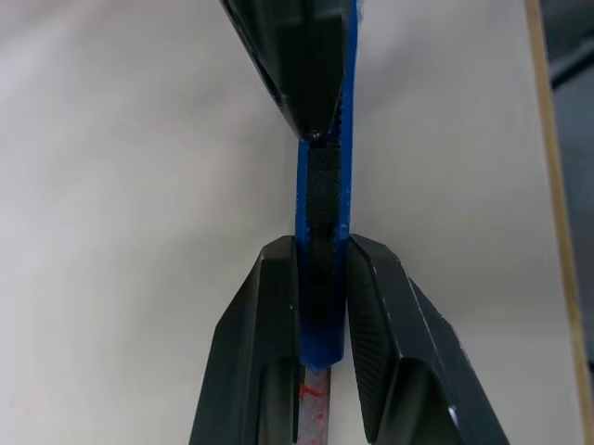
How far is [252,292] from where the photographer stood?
7.0cm

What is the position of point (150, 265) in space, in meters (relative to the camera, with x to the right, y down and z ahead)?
(-0.046, 0.013, 0.115)

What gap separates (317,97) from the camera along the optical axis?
0.07 metres

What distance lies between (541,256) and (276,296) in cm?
7.5

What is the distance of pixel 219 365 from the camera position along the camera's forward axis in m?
0.06

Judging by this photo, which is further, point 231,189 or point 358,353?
point 231,189

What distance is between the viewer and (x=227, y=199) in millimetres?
110

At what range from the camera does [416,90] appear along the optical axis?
11.1 centimetres

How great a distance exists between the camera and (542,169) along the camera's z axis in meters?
0.10

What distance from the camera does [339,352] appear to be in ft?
0.30

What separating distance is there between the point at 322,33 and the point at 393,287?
4.8 centimetres

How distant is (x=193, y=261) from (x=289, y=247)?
0.128ft

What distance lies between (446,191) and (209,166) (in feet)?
0.23

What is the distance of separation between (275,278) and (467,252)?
0.06 meters

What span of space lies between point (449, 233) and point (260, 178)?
2.19 inches

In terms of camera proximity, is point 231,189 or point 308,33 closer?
point 308,33

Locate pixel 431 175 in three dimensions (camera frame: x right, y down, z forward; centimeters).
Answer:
(3.9, -1.4, 10.5)

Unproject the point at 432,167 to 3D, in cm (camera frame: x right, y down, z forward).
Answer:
(3.9, -1.6, 10.6)

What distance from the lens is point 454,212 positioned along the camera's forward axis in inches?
4.03

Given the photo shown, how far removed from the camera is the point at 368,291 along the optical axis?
71 mm

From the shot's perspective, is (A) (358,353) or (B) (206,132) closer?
(A) (358,353)
